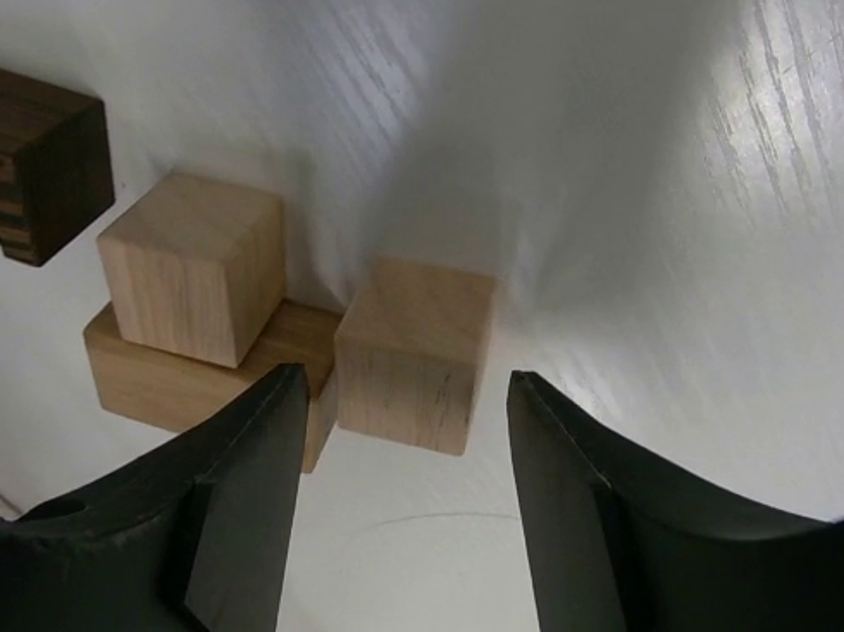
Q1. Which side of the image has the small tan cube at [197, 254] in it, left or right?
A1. left

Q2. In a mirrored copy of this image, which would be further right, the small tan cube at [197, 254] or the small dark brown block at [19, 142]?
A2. the small dark brown block

